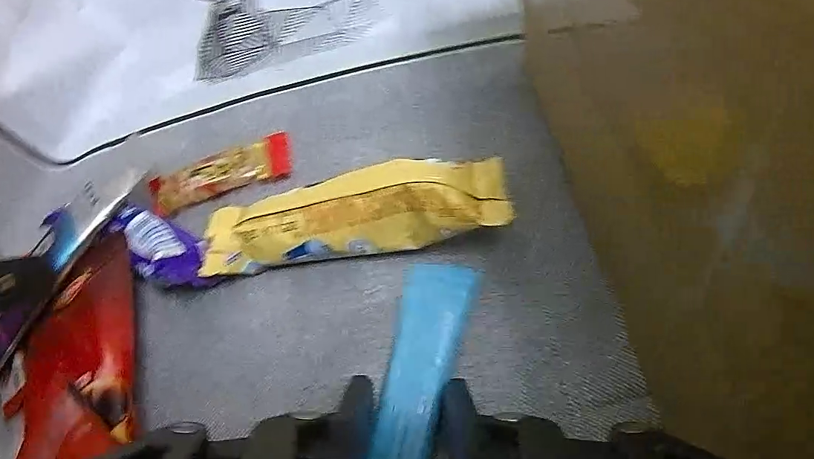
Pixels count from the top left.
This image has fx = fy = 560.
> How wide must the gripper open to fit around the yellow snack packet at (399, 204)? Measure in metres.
about 0.030 m
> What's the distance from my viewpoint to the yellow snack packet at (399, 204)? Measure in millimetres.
about 193 mm
